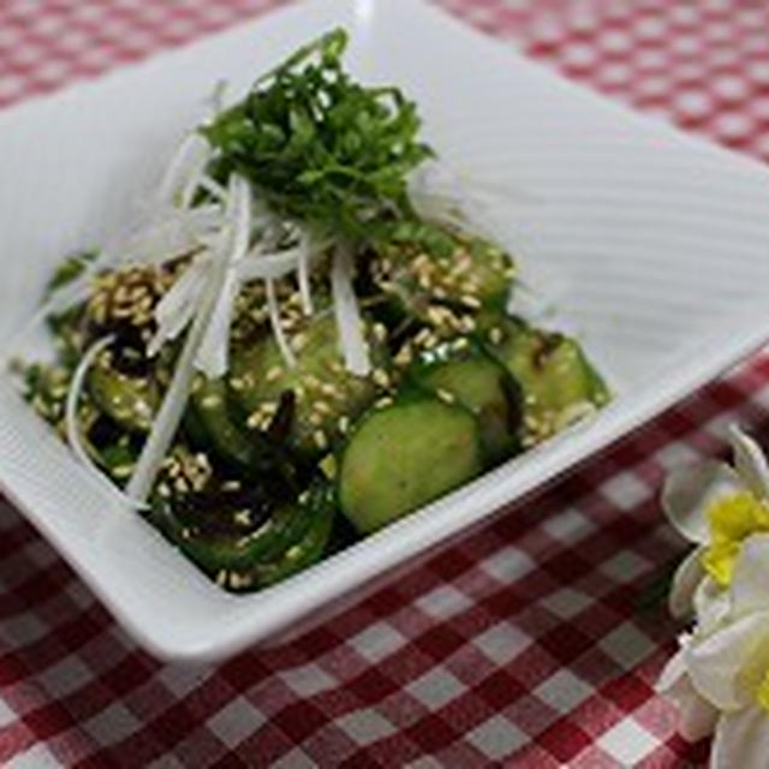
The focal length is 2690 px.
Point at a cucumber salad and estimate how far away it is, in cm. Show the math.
Location: (296, 332)
Opposite edges: (75, 447), (488, 236)
Size in the image = sqrt((488 - 75)^2 + (447 - 236)^2) = 464 px
Real size: about 9.2 cm
Distance from the camera = focal length * real size / size in the image = 2690 * 9.2 / 464 = 53.3 cm
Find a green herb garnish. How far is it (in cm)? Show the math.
Location: (323, 142)
Opposite edges: (237, 103), (405, 183)
Size in the image = sqrt((405 - 237)^2 + (183 - 103)^2) = 186 px
Real size: about 3.7 cm
Distance from the camera = focal length * real size / size in the image = 2690 * 3.7 / 186 = 53.5 cm
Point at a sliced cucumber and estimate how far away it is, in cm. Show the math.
Location: (255, 540)
Opposite edges: (188, 555), (332, 513)
Size in the image = sqrt((332 - 188)^2 + (555 - 513)^2) = 150 px
Real size: about 2.8 cm
Distance from the camera = focal length * real size / size in the image = 2690 * 2.8 / 150 = 50.2 cm
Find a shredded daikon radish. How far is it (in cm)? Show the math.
Location: (188, 355)
Opposite edges: (139, 499), (245, 184)
Size in the image = sqrt((245 - 139)^2 + (499 - 184)^2) = 332 px
Real size: about 6.4 cm
Distance from the camera = focal length * real size / size in the image = 2690 * 6.4 / 332 = 51.9 cm
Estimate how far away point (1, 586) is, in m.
0.531
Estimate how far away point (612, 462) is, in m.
0.556
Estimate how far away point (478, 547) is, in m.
0.535
